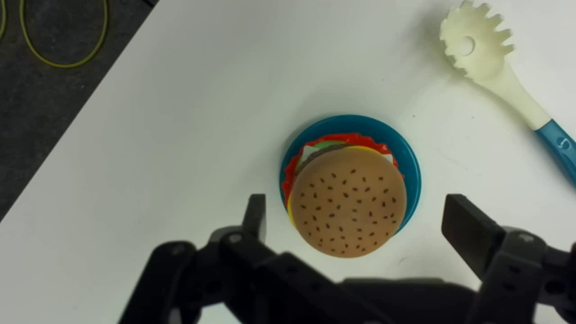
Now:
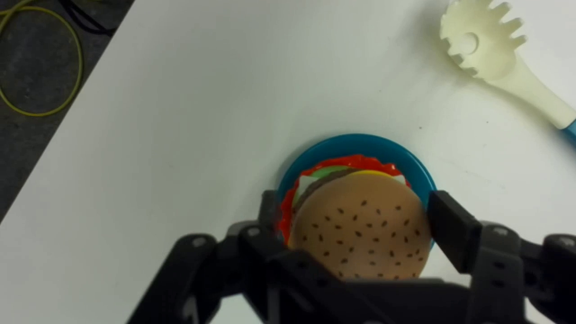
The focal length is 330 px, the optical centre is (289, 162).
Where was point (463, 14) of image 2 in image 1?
[462, 20]
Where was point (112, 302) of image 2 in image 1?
[134, 236]
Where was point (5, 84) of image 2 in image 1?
[32, 32]
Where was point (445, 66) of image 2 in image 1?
[442, 65]
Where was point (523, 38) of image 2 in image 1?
[512, 46]
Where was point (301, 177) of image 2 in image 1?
[305, 147]
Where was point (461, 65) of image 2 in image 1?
[455, 65]
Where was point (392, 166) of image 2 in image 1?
[384, 146]
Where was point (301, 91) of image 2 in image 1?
[314, 72]
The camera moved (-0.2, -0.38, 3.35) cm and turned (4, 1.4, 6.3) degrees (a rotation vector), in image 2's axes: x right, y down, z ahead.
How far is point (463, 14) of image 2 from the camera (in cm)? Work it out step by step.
Same point in image 1: (462, 20)
Lens distortion: small
Corrected for the turn = (462, 20) rotated by (-4, -1.4, -6.3) degrees = (432, 31)
Disparity in x = 432 - 463 = -31 px
Pixels from centre = 432 - 289 = 143 px
Depth = (focal length * move right - pixels from centre * move ahead) / disparity = (330 * (-0.2) - 143 * 3.35) / (-31) = (-66 - 479.05) / (-31) = -545.05 / (-31) = 17.6 cm
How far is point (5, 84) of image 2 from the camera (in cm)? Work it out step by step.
Same point in image 1: (32, 32)
Lens distortion: small
Corrected for the turn = (32, 32) rotated by (-4, -1.4, -6.3) degrees = (13, 85)
Disparity in x = 13 - 5 = 8 px, too small to triangulate
Depth by eye ~ 108.1 cm
